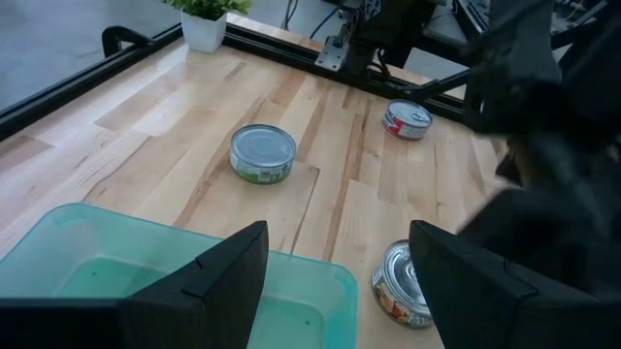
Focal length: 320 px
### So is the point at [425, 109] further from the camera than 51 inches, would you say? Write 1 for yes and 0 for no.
0

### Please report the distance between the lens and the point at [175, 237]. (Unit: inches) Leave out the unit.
10.2

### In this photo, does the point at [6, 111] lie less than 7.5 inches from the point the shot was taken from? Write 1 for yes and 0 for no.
0

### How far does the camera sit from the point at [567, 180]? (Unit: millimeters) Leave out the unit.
195

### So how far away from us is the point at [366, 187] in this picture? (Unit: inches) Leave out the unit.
17.6

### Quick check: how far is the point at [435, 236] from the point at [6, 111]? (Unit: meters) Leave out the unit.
0.498

